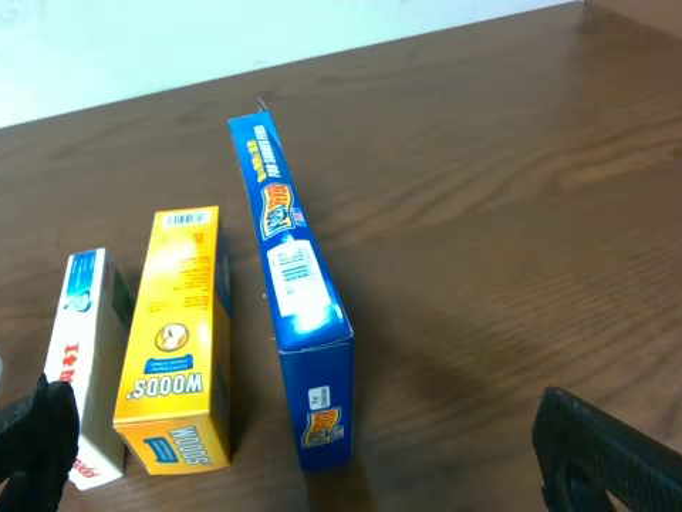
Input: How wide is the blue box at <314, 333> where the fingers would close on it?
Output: 2.4 cm
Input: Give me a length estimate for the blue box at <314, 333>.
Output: 19.2 cm
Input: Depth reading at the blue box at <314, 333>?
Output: 15.6 cm
